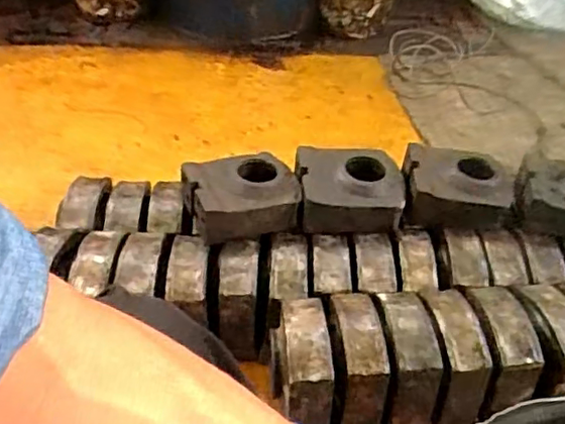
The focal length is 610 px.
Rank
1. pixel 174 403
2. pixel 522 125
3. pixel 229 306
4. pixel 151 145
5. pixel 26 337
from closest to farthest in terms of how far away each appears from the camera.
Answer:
pixel 26 337 < pixel 174 403 < pixel 229 306 < pixel 151 145 < pixel 522 125

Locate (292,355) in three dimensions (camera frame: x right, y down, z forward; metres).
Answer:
(0.014, 0.201, 0.857)

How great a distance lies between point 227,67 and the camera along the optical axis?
2.077 meters

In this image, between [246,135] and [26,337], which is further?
[246,135]

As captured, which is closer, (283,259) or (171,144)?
(283,259)

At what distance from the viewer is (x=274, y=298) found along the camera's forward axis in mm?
976

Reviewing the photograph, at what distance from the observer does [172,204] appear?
114.6 cm

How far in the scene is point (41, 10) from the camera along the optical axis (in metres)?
2.376

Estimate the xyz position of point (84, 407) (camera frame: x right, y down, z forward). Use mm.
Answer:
(-92, 91, 290)

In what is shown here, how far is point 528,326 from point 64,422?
31.33 inches

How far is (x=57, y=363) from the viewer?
28.8 cm

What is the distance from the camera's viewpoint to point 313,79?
6.718 ft

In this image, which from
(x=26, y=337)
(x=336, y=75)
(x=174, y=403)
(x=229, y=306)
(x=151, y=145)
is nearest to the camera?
(x=26, y=337)

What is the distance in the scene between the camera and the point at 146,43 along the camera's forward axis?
7.105ft

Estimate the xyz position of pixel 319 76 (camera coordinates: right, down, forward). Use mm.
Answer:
(125, -460, 2067)

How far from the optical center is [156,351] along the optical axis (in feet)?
1.057

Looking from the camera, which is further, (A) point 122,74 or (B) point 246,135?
(A) point 122,74

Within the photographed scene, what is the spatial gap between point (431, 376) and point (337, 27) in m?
1.774

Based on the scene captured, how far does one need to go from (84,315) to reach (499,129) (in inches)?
68.86

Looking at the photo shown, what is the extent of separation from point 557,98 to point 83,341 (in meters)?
1.992

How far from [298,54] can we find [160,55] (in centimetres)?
48.7

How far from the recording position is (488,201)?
107.5cm

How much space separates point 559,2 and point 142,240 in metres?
2.165
